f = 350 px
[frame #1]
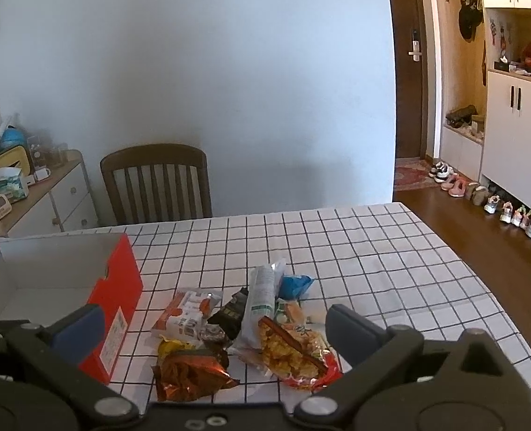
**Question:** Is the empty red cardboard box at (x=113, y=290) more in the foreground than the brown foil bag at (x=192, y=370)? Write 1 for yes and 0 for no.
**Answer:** 0

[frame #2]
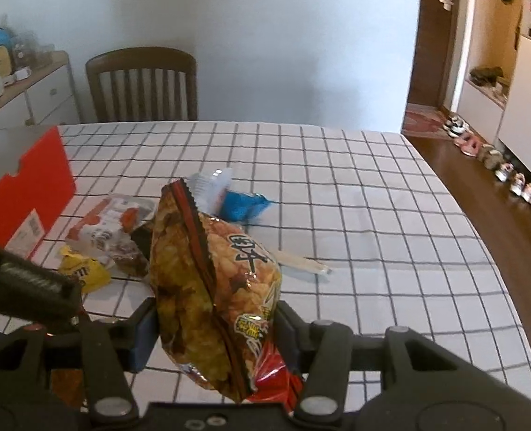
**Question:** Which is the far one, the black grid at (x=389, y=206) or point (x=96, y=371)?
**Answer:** the black grid at (x=389, y=206)

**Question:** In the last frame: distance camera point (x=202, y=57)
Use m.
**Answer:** 1.110 m

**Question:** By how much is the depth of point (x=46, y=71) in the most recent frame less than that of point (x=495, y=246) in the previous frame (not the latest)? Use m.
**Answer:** 0.876 m

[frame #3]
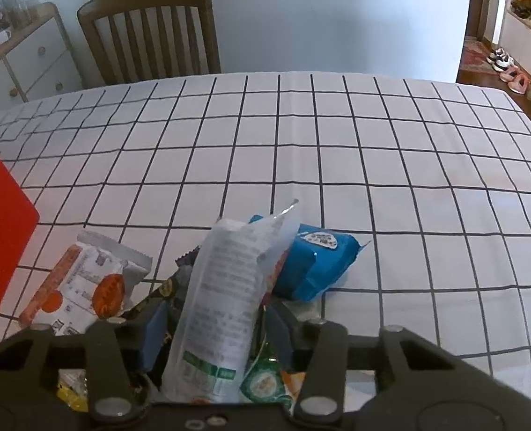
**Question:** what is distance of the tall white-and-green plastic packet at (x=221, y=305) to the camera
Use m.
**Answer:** 0.144 m

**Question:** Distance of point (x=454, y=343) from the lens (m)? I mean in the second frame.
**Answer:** 0.282 m

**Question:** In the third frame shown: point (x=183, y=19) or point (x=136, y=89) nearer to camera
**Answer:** point (x=136, y=89)

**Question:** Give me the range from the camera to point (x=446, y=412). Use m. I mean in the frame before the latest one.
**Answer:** 0.051 m

